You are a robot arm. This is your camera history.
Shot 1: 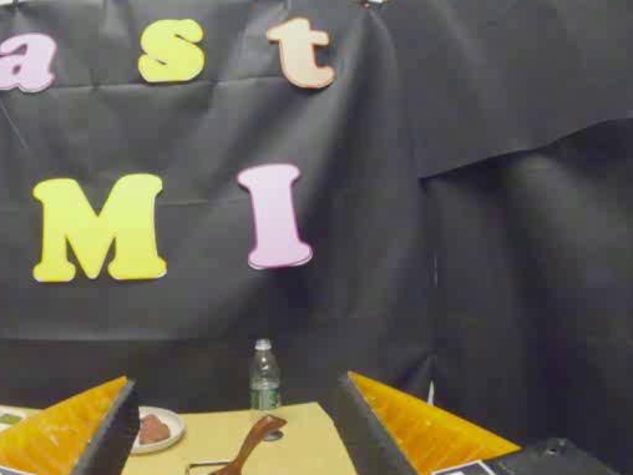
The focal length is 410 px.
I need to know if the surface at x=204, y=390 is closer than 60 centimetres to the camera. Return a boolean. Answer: False
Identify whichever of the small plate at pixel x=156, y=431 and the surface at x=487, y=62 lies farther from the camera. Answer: The surface at x=487, y=62
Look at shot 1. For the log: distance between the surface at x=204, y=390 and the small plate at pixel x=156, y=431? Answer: 25.2 centimetres
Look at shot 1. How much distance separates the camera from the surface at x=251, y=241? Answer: 101.8 centimetres
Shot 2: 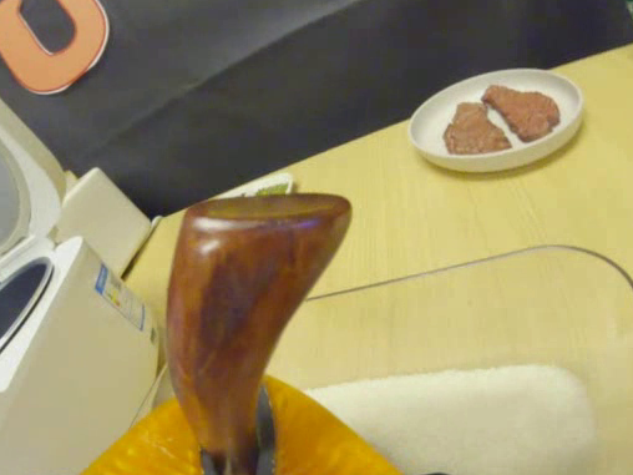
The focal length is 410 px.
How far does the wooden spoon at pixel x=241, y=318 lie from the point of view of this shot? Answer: 7.5 centimetres
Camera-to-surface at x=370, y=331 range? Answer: 29.5 centimetres
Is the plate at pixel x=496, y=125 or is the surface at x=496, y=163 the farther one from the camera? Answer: The plate at pixel x=496, y=125
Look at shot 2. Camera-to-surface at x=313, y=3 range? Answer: 52.3 centimetres
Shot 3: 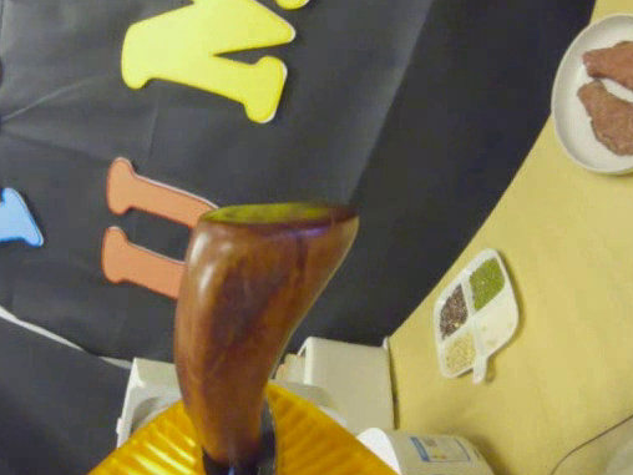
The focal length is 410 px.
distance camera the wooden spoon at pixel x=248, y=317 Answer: 7.3 centimetres
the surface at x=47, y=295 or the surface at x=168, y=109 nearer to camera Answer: The surface at x=168, y=109
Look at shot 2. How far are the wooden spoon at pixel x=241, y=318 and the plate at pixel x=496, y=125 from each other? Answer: 45.4 centimetres
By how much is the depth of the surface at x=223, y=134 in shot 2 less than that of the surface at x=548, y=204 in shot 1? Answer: 13.0 centimetres
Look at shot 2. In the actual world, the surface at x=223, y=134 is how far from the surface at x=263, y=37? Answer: 20.1 centimetres
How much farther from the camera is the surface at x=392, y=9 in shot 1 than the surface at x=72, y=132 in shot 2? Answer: 58.0 centimetres
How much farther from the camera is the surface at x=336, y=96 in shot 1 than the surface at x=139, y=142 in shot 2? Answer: 49.3 centimetres
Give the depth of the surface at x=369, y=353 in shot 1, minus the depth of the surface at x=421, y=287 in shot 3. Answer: 36.5 centimetres
